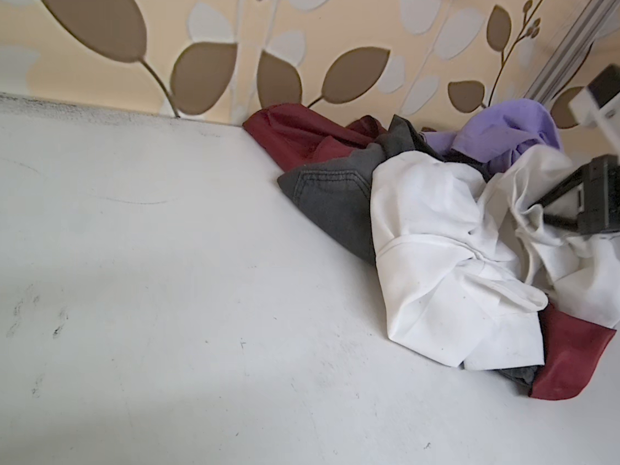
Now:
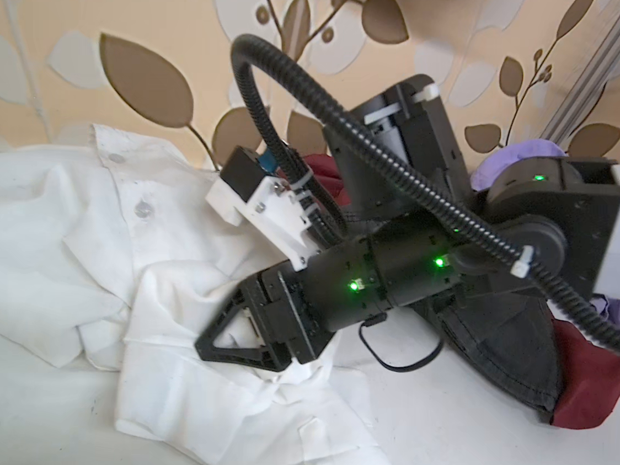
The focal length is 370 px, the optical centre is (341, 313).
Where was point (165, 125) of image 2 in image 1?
[112, 58]
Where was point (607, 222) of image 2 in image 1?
moved
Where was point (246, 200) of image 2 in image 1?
moved
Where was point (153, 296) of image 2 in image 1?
moved
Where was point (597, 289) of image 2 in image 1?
moved
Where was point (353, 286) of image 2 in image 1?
moved
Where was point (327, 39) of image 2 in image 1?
out of view
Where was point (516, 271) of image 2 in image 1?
moved
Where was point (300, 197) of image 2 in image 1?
moved
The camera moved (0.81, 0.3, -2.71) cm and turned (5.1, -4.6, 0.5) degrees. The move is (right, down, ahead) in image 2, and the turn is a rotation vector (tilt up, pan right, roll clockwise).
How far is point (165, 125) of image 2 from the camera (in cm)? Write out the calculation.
Match in image 1: (112, 58)
Lens distortion: small, but non-square pixels can throw off triangulation
Depth by eye ≈ 46.9 cm
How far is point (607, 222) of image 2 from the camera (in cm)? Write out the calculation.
Match in image 1: it moved, so can't triangulate
Depth by eye ≈ 16.6 cm
